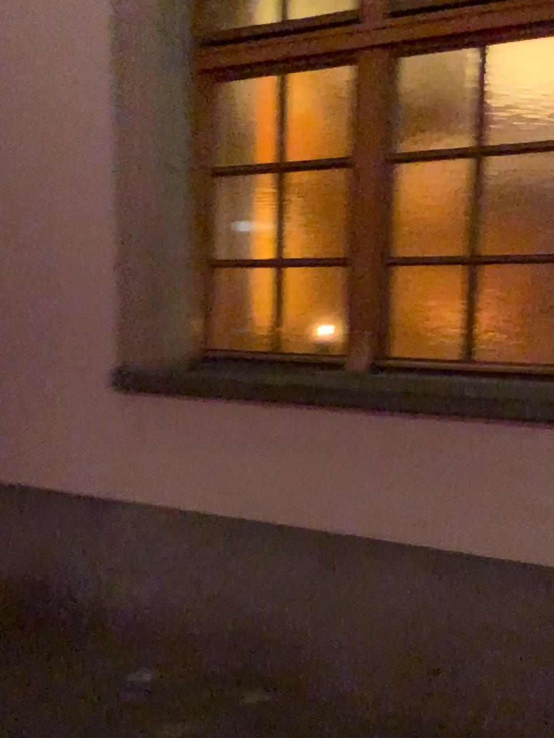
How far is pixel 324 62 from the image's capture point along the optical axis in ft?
10.3

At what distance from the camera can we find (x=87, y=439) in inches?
134

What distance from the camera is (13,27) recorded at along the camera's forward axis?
347 cm

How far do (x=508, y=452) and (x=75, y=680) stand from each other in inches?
65.5

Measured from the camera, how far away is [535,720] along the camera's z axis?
2.55 m

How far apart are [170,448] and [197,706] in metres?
0.88

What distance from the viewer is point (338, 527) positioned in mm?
2847

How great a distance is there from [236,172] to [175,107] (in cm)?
31

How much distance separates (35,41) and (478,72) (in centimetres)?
167

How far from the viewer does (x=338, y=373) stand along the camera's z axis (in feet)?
9.75

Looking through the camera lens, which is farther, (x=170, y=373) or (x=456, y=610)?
(x=170, y=373)

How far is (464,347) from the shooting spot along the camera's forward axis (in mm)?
2829

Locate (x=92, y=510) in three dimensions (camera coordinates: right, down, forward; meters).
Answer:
(-0.68, 0.52, 3.40)

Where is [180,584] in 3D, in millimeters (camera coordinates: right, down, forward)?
(-335, 743, 3170)

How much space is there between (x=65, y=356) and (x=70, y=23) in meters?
1.21

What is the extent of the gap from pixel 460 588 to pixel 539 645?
0.87ft

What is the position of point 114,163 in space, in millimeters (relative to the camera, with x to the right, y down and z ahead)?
(-543, -684, 3151)

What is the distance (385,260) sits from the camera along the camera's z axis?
291 cm

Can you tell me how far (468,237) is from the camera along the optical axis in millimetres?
2792
